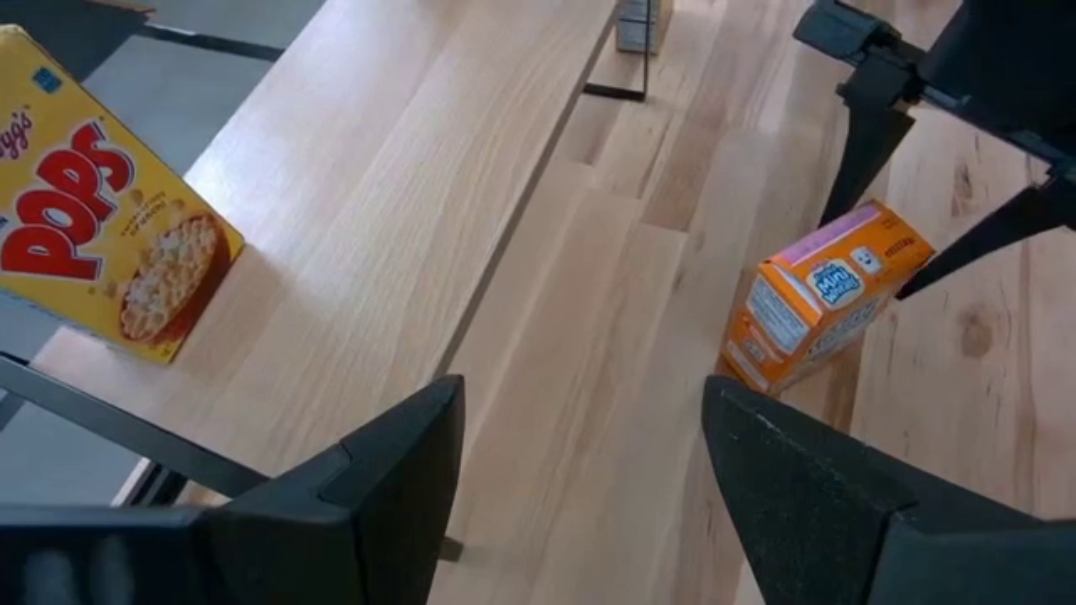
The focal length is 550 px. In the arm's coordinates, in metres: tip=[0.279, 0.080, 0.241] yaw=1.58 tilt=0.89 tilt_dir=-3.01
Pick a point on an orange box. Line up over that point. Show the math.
Orange box: pixel (826, 311)
Going straight down, the gripper lands at: (622, 550)
Gap right in the image ≈ 0.103 m
Gap up in the image ≈ 0.085 m
Image right, in the arm's axes = (cos(yaw), sin(yaw)) = (cos(1.58), sin(1.58)) = (-0.009, 1.000)
Image up, in the arm's axes = (-sin(yaw), cos(yaw)) = (-1.000, -0.009)
Move = gap right × image right + gap up × image up = 0.103 × (-0.009, 1.000) + 0.085 × (-1.000, -0.009) = (-0.086, 0.102) m
New position = tip + move = (0.279, 0.080) + (-0.086, 0.102) = (0.193, 0.182) m
Distance to move = √((-0.086)² + 0.102²) = 0.133 m
Lined up before the move (within 0.02 m)? 0.133 ≥ 0.02, so no
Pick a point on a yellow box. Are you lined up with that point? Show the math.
Yellow box: pixel (101, 219)
Going straight down, the gripper lands at: (622, 550)
Gap right in the image ≈ -0.187 m
Gap up in the image ≈ 0.097 m
Image right, in the arm's axes = (cos(yaw), sin(yaw)) = (cos(1.58), sin(1.58)) = (-0.009, 1.000)
Image up, in the arm's axes = (-sin(yaw), cos(yaw)) = (-1.000, -0.009)
Move = gap right × image right + gap up × image up = -0.187 × (-0.009, 1.000) + 0.097 × (-1.000, -0.009) = (-0.095, -0.188) m
New position = tip + move = (0.279, 0.080) + (-0.095, -0.188) = (0.184, -0.108) m
Distance to move = √((-0.095)² + (-0.188)²) = 0.211 m
Lined up (within 0.02 m)? 0.211 ≥ 0.02, so no
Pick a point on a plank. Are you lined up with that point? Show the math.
Plank: pixel (421, 219)
Going straight down, the gripper lands at: (622, 550)
Gap right in the image ≈ -0.085 m
Gap up in the image ≈ 0.136 m
Image right, in the arm's axes = (cos(yaw), sin(yaw)) = (cos(1.58), sin(1.58)) = (-0.009, 1.000)
Image up, in the arm's axes = (-sin(yaw), cos(yaw)) = (-1.000, -0.009)
Move = gap right × image right + gap up × image up = -0.085 × (-0.009, 1.000) + 0.136 × (-1.000, -0.009) = (-0.135, -0.086) m
New position = tip + move = (0.279, 0.080) + (-0.135, -0.086) = (0.144, -0.006) m
Distance to move = √((-0.135)² + (-0.086)²) = 0.160 m
Lined up (within 0.02 m)? 0.160 ≥ 0.02, so no
